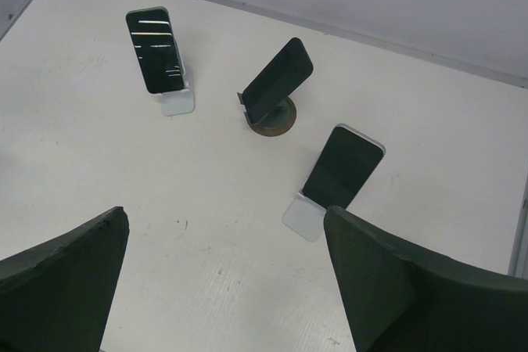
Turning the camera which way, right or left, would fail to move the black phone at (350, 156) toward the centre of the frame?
left

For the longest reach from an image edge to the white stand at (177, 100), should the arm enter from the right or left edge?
right

